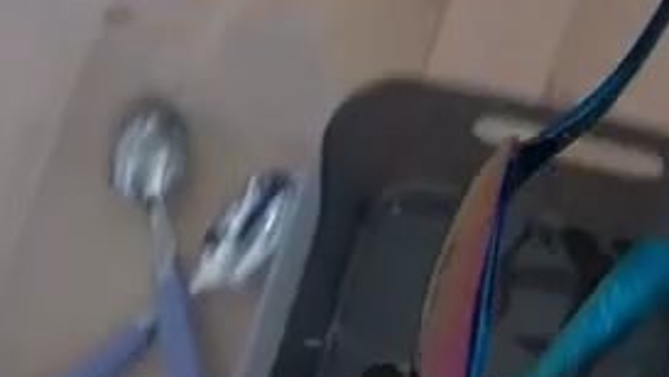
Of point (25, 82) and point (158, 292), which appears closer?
point (158, 292)

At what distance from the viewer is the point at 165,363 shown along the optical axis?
11.61 inches

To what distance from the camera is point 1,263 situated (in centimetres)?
31.6

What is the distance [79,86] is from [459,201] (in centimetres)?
16.2

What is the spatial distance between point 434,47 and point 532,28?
3.9 cm

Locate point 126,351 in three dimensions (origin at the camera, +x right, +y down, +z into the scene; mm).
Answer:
(-79, 62, 297)

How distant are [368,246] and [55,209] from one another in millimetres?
127

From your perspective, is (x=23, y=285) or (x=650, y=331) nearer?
(x=650, y=331)

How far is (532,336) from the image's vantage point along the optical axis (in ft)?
0.927

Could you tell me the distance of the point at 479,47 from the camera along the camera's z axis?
31.9cm

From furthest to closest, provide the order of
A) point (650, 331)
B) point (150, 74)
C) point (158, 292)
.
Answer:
point (150, 74), point (158, 292), point (650, 331)

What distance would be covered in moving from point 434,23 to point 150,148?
0.123 m

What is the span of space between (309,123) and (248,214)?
0.142 feet

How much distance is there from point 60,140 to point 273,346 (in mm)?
126

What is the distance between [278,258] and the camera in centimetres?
29.7

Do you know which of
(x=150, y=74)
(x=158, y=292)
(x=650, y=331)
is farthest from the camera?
(x=150, y=74)

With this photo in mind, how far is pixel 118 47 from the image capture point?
1.105 feet

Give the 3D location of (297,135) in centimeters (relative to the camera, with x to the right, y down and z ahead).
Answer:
(-1.4, -2.0, 31.7)

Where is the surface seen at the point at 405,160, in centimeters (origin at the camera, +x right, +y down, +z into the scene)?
(2.7, -1.0, 30.0)

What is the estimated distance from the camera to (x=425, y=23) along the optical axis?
0.325 metres

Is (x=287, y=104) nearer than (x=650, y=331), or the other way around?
(x=650, y=331)

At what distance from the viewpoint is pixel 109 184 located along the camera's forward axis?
320 millimetres

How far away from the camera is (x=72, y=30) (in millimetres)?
342
